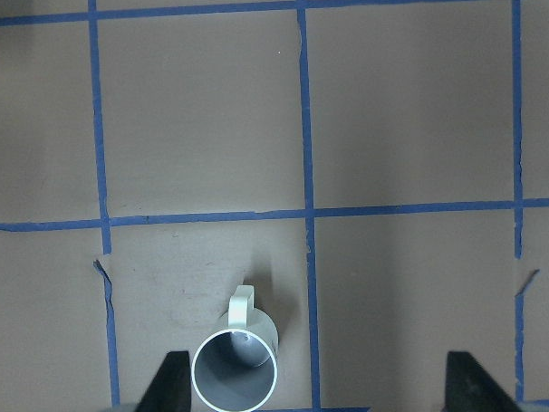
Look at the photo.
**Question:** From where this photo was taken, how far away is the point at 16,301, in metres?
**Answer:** 0.504 m

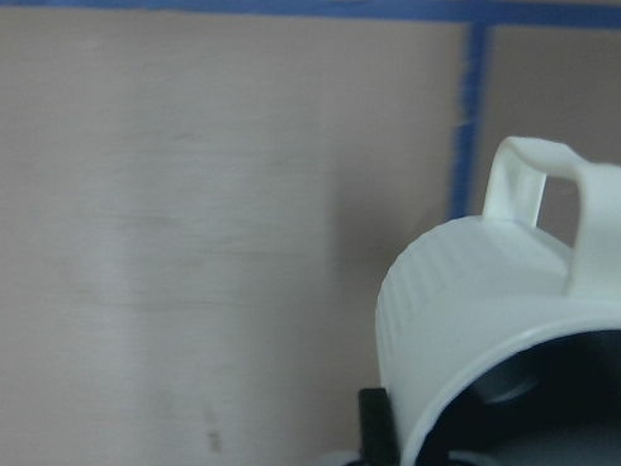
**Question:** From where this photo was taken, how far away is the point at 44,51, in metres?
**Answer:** 0.245 m

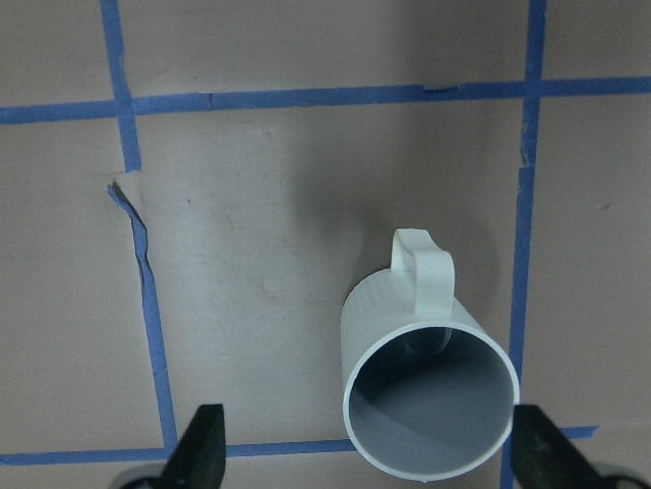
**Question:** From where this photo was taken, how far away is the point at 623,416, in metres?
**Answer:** 0.337 m

